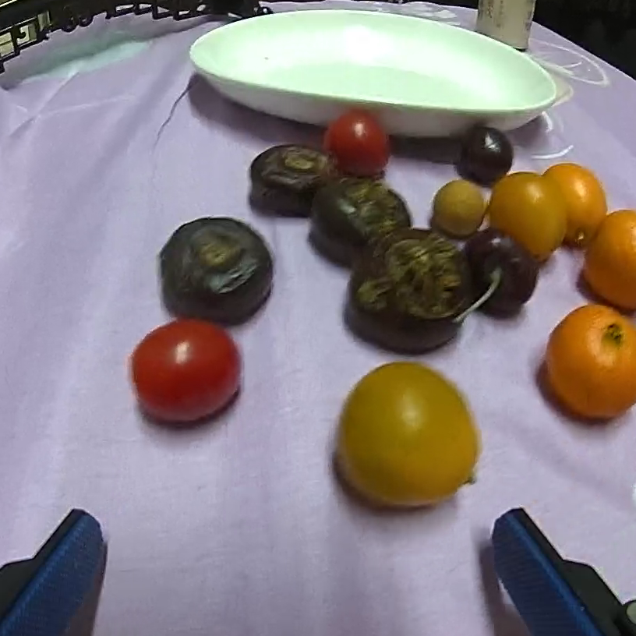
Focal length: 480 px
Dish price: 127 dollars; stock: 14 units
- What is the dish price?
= 127 dollars
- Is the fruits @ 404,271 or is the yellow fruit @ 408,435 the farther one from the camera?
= fruits
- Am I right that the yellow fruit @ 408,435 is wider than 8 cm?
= No
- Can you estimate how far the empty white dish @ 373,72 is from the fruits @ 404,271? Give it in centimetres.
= 25.5
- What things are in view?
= Small round fruits, a white dish, a purple cloth, gripper fingers
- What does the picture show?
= A gripper is over a light purple cloth with small red, yellow, orange and dark fruits scattered in front of a white oval dish.
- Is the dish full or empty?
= Empty
